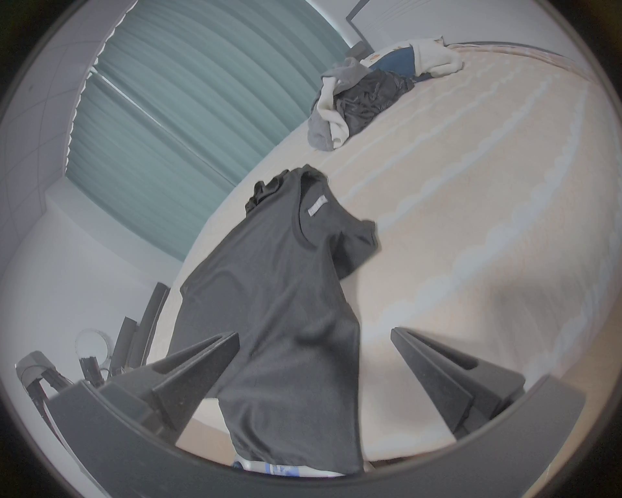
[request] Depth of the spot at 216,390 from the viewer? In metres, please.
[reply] 0.16 metres
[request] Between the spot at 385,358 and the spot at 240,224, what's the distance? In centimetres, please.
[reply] 41 centimetres
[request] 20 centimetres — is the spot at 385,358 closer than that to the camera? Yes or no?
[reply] yes
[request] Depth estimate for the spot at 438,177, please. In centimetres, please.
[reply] 13 centimetres
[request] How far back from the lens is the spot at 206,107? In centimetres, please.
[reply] 106 centimetres
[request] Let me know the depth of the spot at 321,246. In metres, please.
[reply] 0.15 metres
